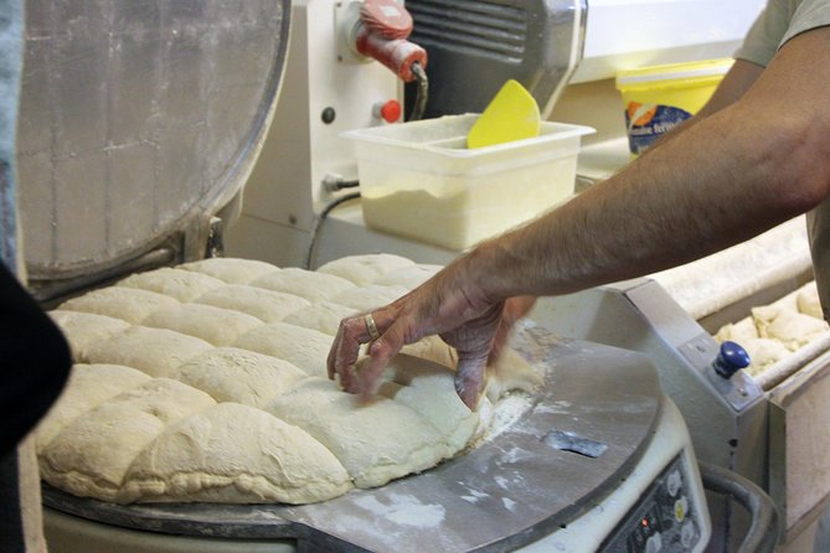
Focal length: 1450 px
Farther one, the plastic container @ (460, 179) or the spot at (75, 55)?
The plastic container @ (460, 179)
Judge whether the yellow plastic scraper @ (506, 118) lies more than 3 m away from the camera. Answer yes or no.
No
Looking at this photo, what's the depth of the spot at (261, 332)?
1.33 m
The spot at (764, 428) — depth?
1.56 m
